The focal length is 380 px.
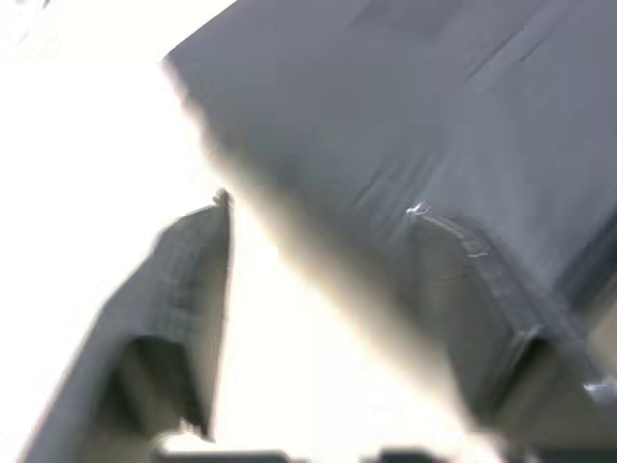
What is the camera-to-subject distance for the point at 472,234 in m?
0.07

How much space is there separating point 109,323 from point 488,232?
72 millimetres

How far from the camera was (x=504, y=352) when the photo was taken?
62 mm

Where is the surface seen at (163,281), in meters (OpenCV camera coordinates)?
(-0.025, 0.009, 0.065)

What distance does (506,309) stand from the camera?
62 millimetres

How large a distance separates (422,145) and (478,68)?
52 millimetres

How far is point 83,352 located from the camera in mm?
63

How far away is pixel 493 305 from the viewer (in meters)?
0.06

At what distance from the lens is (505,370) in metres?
0.06

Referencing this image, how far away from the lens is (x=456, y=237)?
0.08m

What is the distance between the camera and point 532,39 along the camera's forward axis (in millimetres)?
185

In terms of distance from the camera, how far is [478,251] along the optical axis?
7.1 cm

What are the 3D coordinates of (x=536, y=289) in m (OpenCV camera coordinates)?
(0.039, 0.010, 0.064)

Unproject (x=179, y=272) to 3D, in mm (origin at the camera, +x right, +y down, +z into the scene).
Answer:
(-23, 7, 66)
